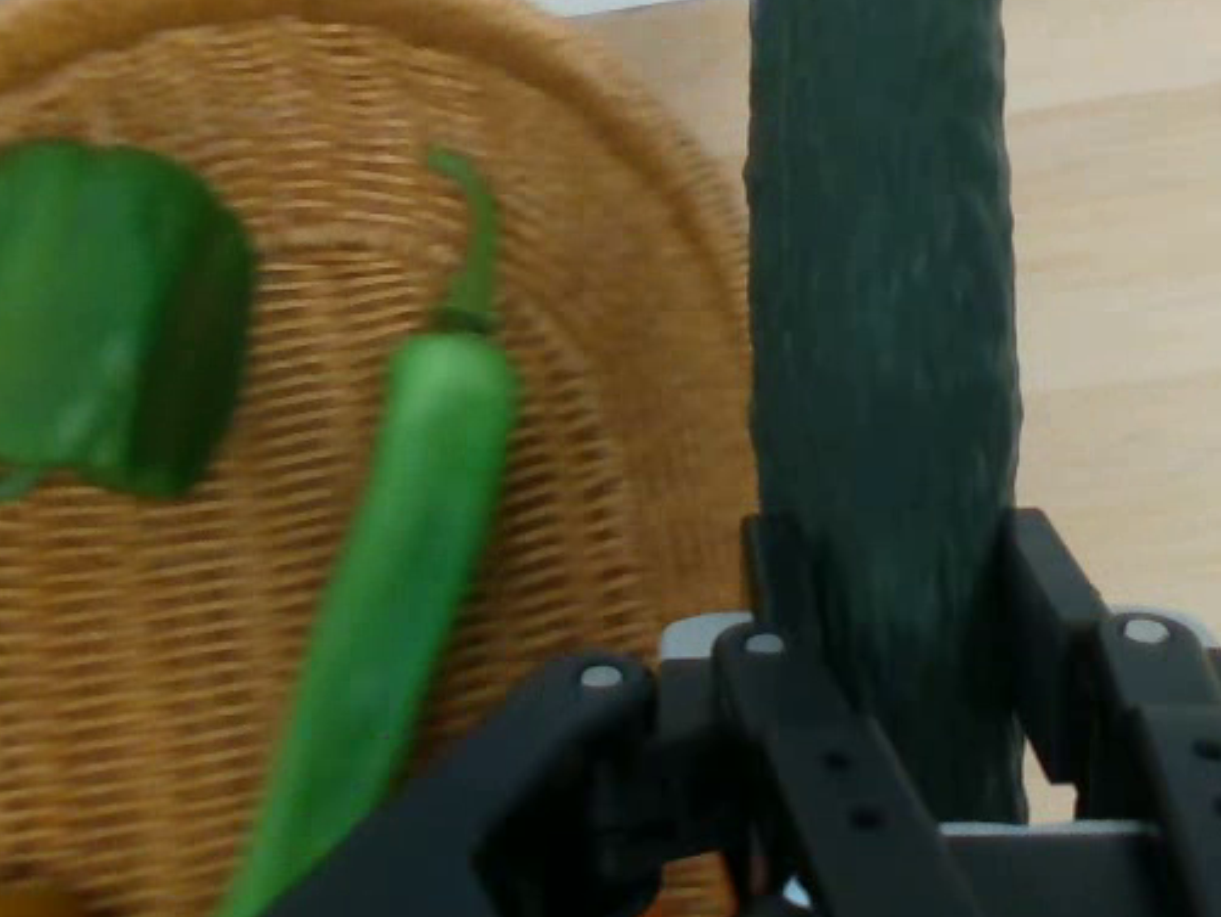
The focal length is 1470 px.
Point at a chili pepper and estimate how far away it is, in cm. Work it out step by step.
Pixel: (414, 538)
Edge pixels: (328, 585), (452, 622)
Size in pixels = sqrt((452 - 328)^2 + (622 - 585)^2) = 129 px
Actual size: about 2.8 cm
Distance = focal length * actual size / size in pixels = 1470 * 2.8 / 129 = 31.9 cm
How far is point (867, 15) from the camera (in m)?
0.189
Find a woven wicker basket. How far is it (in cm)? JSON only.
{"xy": [91, 648], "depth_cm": 36.0}
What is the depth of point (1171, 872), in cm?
10.8
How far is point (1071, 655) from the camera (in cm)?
15.6
